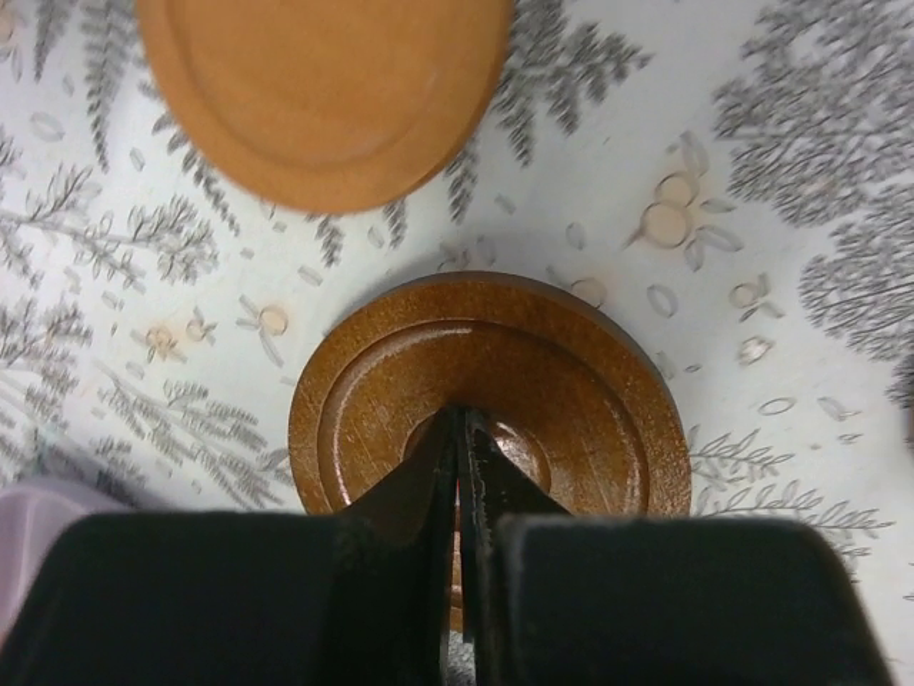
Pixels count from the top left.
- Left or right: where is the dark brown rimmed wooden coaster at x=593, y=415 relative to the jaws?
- right
